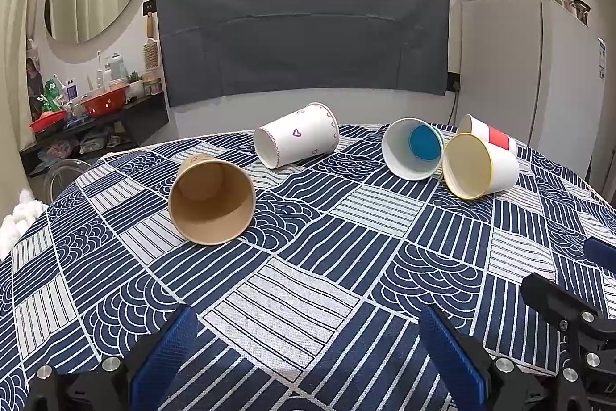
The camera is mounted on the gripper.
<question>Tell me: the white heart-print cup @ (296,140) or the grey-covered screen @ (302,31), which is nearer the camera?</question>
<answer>the white heart-print cup</answer>
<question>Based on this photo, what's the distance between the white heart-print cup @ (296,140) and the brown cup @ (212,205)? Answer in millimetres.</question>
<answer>125 millimetres</answer>
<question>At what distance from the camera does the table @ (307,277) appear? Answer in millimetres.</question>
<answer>188 millimetres</answer>
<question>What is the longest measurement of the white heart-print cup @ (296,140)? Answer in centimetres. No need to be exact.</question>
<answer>11 centimetres</answer>
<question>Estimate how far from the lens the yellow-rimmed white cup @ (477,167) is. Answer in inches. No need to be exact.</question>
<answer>10 inches</answer>
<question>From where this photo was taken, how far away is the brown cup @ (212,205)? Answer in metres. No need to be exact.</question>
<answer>0.25 metres</answer>
